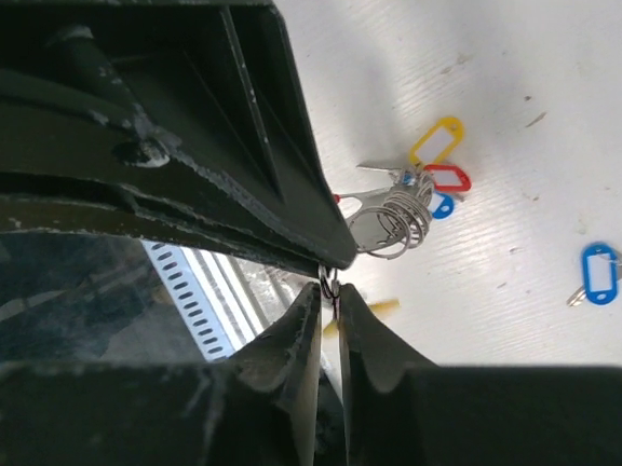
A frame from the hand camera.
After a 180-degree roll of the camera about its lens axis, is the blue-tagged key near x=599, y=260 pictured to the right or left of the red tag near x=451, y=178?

left

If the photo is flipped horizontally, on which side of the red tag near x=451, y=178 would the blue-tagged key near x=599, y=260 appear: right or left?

left

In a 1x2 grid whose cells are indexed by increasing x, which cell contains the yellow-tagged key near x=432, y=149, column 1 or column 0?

column 1

